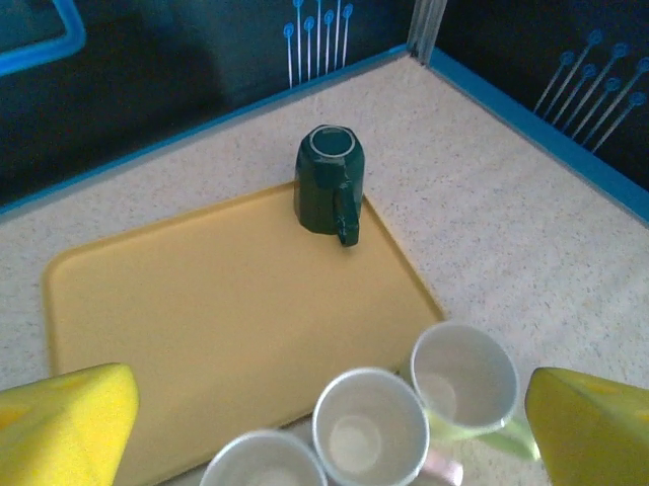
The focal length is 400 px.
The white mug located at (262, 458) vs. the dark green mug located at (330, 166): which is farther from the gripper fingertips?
the dark green mug

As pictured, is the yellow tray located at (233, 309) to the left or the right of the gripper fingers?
left

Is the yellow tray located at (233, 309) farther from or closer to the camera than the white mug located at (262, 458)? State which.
farther

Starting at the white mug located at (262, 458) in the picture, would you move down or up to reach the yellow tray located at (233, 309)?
up

